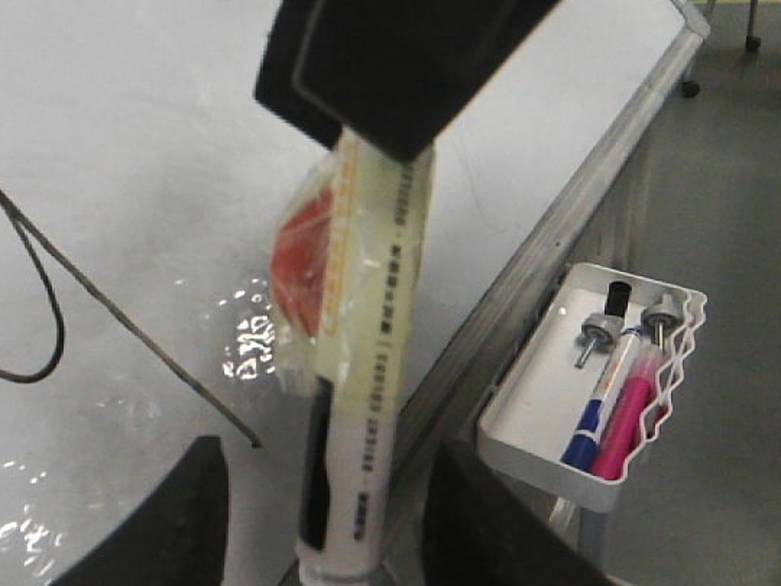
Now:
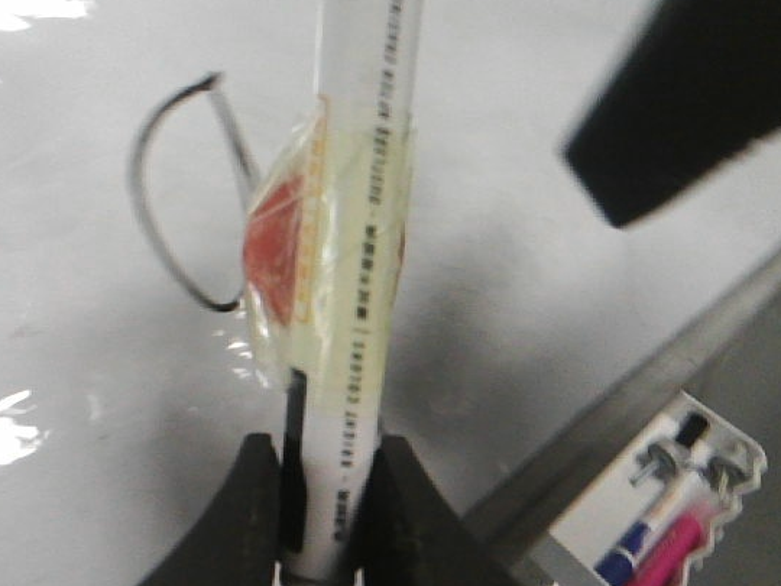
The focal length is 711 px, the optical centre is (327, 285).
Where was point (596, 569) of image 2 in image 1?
[563, 460]
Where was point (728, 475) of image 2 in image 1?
[662, 324]
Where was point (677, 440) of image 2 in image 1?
[606, 312]
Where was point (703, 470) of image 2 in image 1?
[638, 330]
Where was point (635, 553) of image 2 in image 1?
[595, 429]
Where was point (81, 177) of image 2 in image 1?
out of view
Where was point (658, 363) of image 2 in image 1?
[525, 258]
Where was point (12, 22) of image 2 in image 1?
out of view
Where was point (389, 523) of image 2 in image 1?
on the gripper
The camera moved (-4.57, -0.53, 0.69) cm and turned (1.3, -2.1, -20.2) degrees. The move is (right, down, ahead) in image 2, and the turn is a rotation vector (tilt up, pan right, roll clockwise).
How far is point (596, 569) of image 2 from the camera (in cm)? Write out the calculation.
In image 1: (563, 460)
Lens distortion: small
With the camera's turn undone = (563, 460) rotated by (-1.3, 2.1, 20.2) degrees = (514, 556)
Shift in x = 514 - 596 = -82 px
Pixels from centre = 514 - 327 = 187 px
Depth = (focal length × move right - pixels from centre × move ahead) / shift = (711 × (-4.57) - 187 × 0.69) / (-82) = (-3249.27 - 129.03) / (-82) = -3378.3 / (-82) = 41.2 cm
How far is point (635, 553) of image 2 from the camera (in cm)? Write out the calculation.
In image 1: (595, 429)
Lens distortion: small
With the camera's turn undone = (595, 429) rotated by (-1.3, 2.1, 20.2) degrees = (556, 538)
Shift in x = 556 - 635 = -79 px
Pixels from centre = 556 - 327 = 229 px
Depth = (focal length × move right - pixels from centre × move ahead) / shift = (711 × (-4.57) - 229 × 0.69) / (-79) = (-3249.27 - 158.01) / (-79) = -3407.28 / (-79) = 43.1 cm
